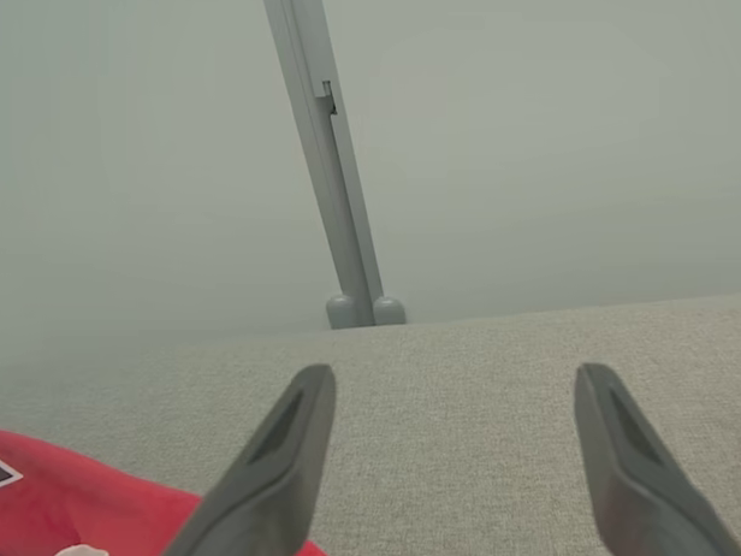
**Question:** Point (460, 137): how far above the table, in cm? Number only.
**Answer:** 8.6

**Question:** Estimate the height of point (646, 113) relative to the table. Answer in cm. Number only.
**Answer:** 8.9

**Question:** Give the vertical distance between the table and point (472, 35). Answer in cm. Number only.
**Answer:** 18.5

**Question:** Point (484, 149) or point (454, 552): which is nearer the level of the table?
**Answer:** point (454, 552)

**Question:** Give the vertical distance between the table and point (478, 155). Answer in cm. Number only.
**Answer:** 6.4

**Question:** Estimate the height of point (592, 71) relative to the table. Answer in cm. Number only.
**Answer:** 13.7

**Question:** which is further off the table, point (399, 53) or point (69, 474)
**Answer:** point (399, 53)

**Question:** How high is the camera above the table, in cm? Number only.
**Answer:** 20.1

